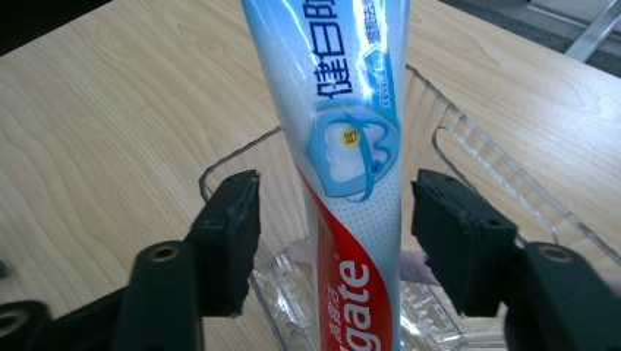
Locate the toothpaste tube with one point.
column 344, row 146

